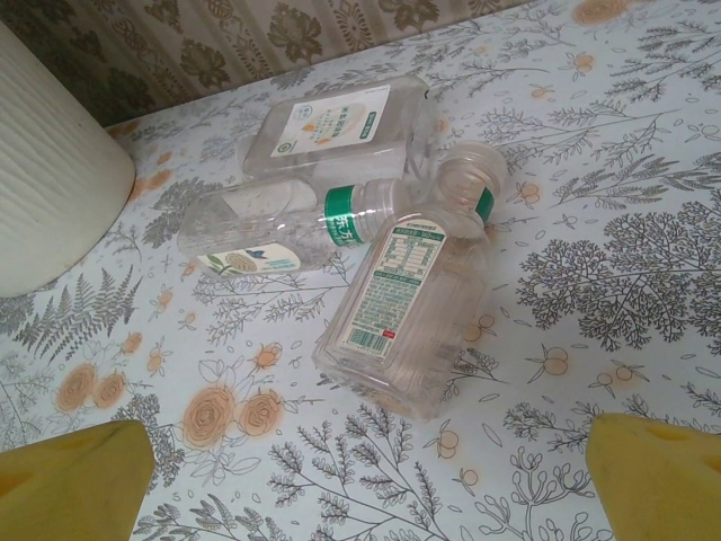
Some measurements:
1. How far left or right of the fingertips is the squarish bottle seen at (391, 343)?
Right: 0.012 meters.
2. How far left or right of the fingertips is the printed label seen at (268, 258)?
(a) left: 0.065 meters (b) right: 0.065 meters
a
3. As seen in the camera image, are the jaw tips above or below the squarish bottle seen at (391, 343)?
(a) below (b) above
a
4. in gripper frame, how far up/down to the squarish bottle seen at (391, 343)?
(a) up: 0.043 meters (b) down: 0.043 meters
b
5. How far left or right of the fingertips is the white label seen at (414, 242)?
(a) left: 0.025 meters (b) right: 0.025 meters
b
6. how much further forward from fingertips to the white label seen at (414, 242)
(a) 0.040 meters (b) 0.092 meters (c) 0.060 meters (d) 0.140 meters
d
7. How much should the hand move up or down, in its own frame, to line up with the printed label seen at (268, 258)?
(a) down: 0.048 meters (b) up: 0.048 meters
a
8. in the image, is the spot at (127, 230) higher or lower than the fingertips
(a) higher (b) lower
a
